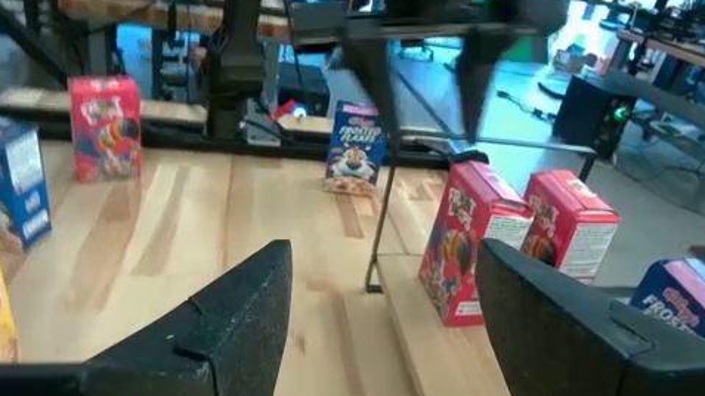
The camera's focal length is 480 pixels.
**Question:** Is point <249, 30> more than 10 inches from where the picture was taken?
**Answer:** Yes.

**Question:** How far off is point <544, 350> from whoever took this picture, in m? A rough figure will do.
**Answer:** Point <544, 350> sits about 0.08 metres away.

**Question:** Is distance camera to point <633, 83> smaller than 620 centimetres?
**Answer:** Yes.

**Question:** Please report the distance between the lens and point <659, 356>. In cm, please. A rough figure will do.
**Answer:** I'd say 6 centimetres.

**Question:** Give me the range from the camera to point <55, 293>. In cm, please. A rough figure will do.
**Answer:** Its depth is about 43 centimetres.

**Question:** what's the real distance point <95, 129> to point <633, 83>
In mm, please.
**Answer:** Straight line: 3890 millimetres.

